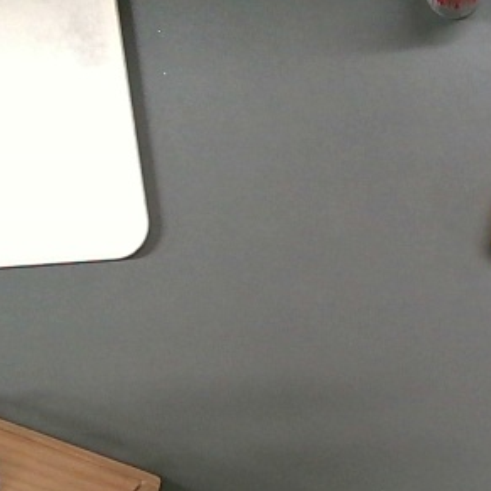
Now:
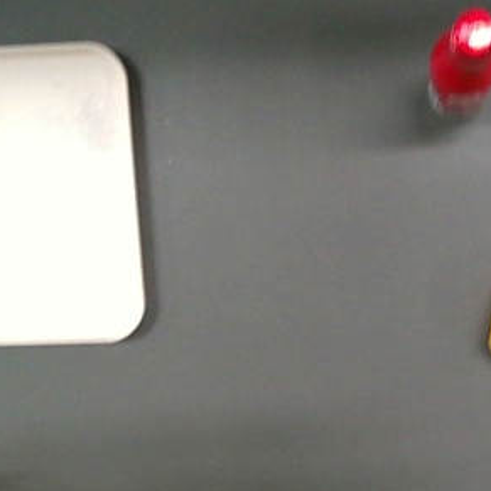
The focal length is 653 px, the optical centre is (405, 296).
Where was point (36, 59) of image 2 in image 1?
out of view
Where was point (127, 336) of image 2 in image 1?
[133, 253]
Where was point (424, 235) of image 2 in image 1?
[425, 138]
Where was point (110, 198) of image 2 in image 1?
[107, 113]
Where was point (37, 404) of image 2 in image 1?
[51, 324]
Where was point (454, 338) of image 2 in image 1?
[459, 242]
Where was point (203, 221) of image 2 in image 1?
[201, 134]
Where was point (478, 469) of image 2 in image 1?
[486, 373]
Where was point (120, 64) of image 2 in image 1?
out of view
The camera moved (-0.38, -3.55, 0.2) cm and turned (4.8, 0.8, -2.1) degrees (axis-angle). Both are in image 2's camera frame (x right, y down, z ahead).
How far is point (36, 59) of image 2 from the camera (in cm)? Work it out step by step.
Match in image 1: out of view, so can't triangulate
Depth ≈ 57.7 cm
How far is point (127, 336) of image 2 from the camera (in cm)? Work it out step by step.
Match in image 1: (133, 253)
Lens distortion: small
Corrected for the turn = (133, 253) rotated by (-4.8, -0.8, 2.1) degrees = (124, 298)
Parallax in y = 298 - 336 = -38 px
Pixels from centre = 298 - 296 = 2 px
Depth = (focal length × move down - pixels from centre × move ahead) / parallax = (653 × (-3.55) - 2 × 0.2) / (-38) = (-2318.15 - 0.4) / (-38) = -2318.55 / (-38) = 61.0 cm
